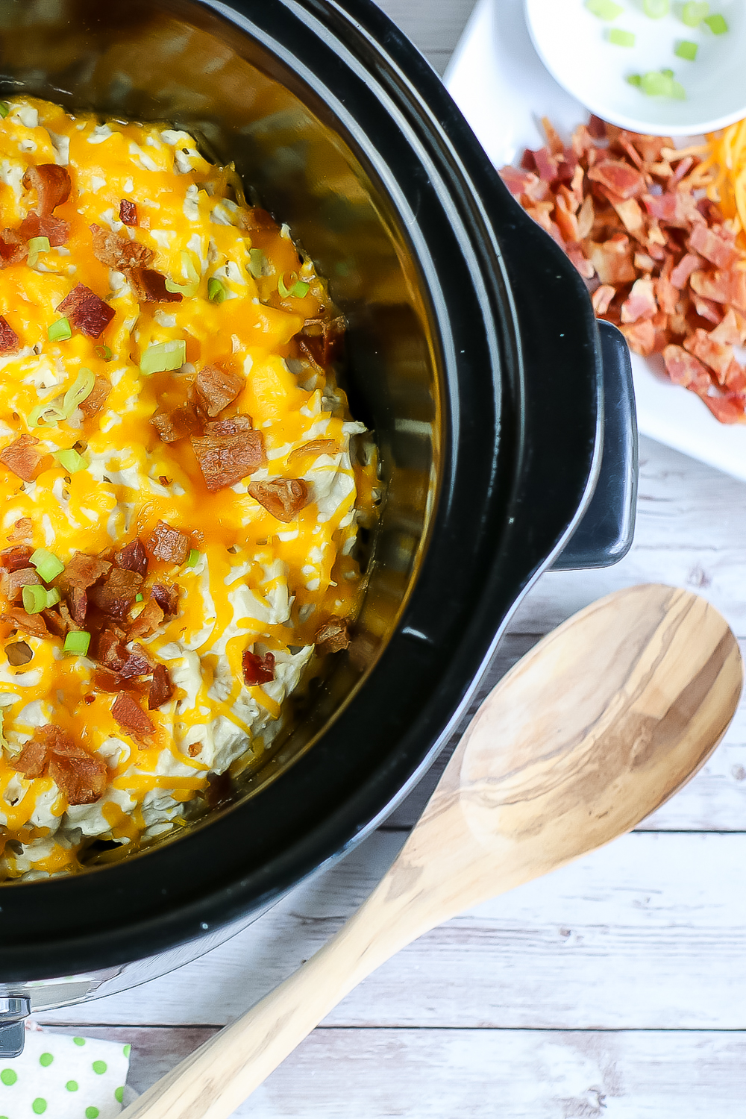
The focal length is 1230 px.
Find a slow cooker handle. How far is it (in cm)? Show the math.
Position in the image: (614, 470)
Endpoints: (598, 566), (623, 336)
Size in the image = sqrt((623 - 598)^2 + (566 - 336)^2) = 231 px
Actual size ≈ 8.4 cm
Distance = focal length * actual size / size in the image = 1230 * 8.4 / 231 = 44.7 cm
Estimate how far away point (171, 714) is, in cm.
42.6
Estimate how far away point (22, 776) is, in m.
0.42
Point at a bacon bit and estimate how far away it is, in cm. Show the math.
Position in the image: (228, 451)
Endpoints: (203, 477), (252, 427)
Size in the image = sqrt((252 - 203)^2 + (477 - 427)^2) = 70 px
Actual size ≈ 2.4 cm
Distance = focal length * actual size / size in the image = 1230 * 2.4 / 70 = 42.2 cm
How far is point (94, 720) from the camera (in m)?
0.42
